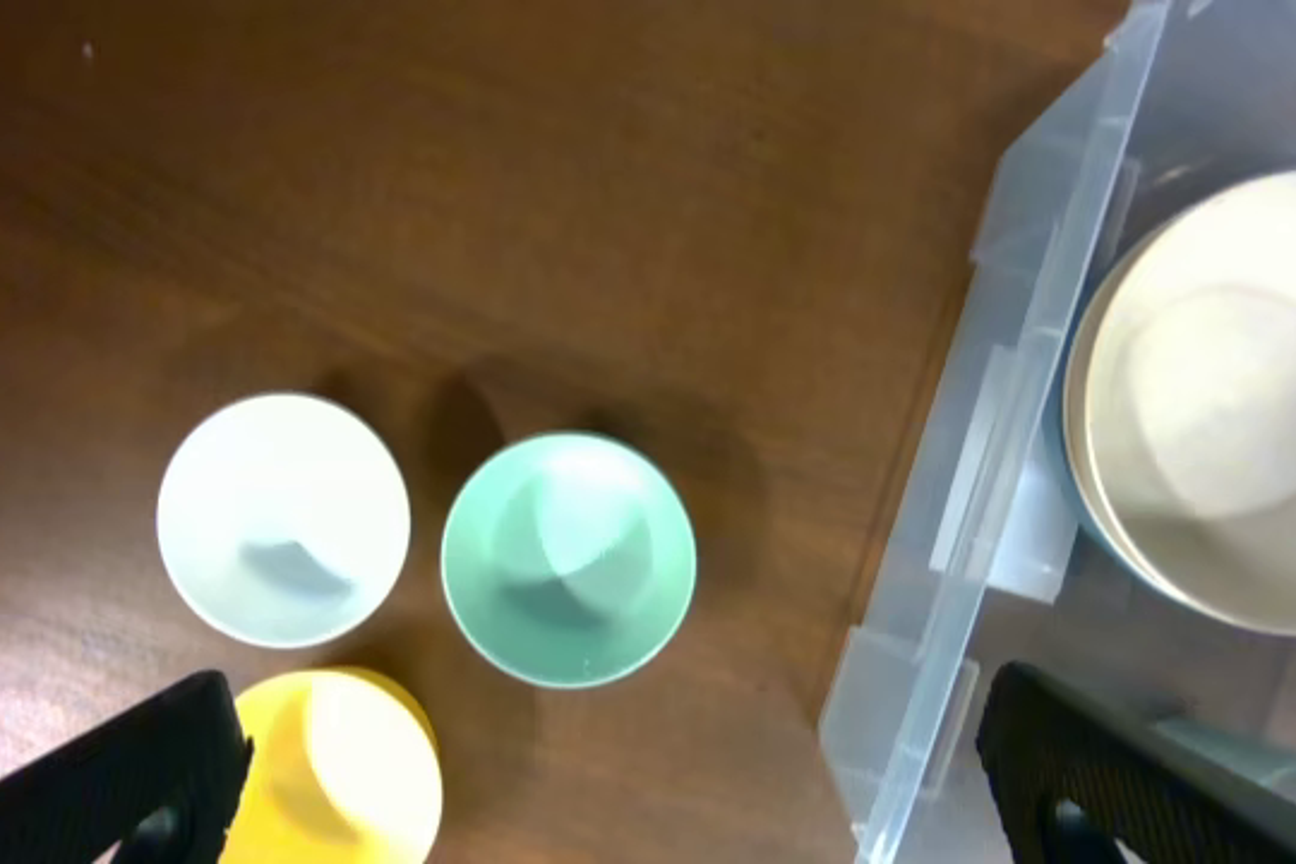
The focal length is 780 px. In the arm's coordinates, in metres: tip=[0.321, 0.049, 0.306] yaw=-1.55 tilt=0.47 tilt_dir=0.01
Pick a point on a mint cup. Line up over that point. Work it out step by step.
Mint cup: pixel (567, 536)
Spot straight below the gripper: (614, 508)
Offset right in the picture ≈ -0.024 m
Offset up in the picture ≈ -0.015 m
Picture right, in the arm's axes = (cos(yaw), sin(yaw)) = (cos(-1.55), sin(-1.55)) = (0.021, -1.000)
Picture up, in the arm's axes = (-sin(yaw), cos(yaw)) = (1.000, 0.021)
Move = offset right × picture right + offset up × picture up = -0.024 × (0.021, -1.000) + (-0.015) × (1.000, 0.021) = (-0.016, 0.024) m
New position = tip + move = (0.321, 0.049) + (-0.016, 0.024) = (0.305, 0.073) m
Length of the move = √((-0.016)² + 0.024²) = 0.029 m
Lined up before the move (within 0.02 m)? 0.029 ≥ 0.02, so no
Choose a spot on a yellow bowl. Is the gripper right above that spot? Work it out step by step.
Yellow bowl: pixel (344, 781)
Spot straight below the gripper: (614, 508)
Offset right in the picture ≈ -0.141 m
Offset up in the picture ≈ -0.147 m
Picture right, in the arm's axes = (cos(yaw), sin(yaw)) = (cos(-1.55), sin(-1.55)) = (0.021, -1.000)
Picture up, in the arm's axes = (-sin(yaw), cos(yaw)) = (1.000, 0.021)
Move = offset right × picture right + offset up × picture up = -0.141 × (0.021, -1.000) + (-0.147) × (1.000, 0.021) = (-0.150, 0.138) m
New position = tip + move = (0.321, 0.049) + (-0.150, 0.138) = (0.171, 0.187) m
Length of the move = √((-0.150)² + 0.138²) = 0.204 m
Lined up (within 0.02 m)? 0.204 ≥ 0.02, so no
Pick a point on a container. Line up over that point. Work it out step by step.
Container: pixel (1230, 94)
Spot straight below the gripper: (614, 508)
Offset right in the picture ≈ 0.271 m
Offset up in the picture ≈ 0.193 m
Picture right, in the arm's axes = (cos(yaw), sin(yaw)) = (cos(-1.55), sin(-1.55)) = (0.021, -1.000)
Picture up, in the arm's axes = (-sin(yaw), cos(yaw)) = (1.000, 0.021)
Move = offset right × picture right + offset up × picture up = 0.271 × (0.021, -1.000) + 0.193 × (1.000, 0.021) = (0.199, -0.267) m
New position = tip + move = (0.321, 0.049) + (0.199, -0.267) = (0.520, -0.218) m
Length of the move = √(0.199² + (-0.267)²) = 0.333 m
Lined up before the move (within 0.02 m)? 0.333 ≥ 0.02, so no
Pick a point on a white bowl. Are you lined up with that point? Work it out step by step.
White bowl: pixel (286, 512)
Spot straight below the gripper: (614, 508)
Offset right in the picture ≈ -0.173 m
Offset up in the picture ≈ -0.004 m
Picture right, in the arm's axes = (cos(yaw), sin(yaw)) = (cos(-1.55), sin(-1.55)) = (0.021, -1.000)
Picture up, in the arm's axes = (-sin(yaw), cos(yaw)) = (1.000, 0.021)
Move = offset right × picture right + offset up × picture up = -0.173 × (0.021, -1.000) + (-0.004) × (1.000, 0.021) = (-0.008, 0.173) m
New position = tip + move = (0.321, 0.049) + (-0.008, 0.173) = (0.313, 0.222) m
Length of the move = √((-0.008)² + 0.173²) = 0.173 m
Lined up (within 0.02 m)? 0.173 ≥ 0.02, so no
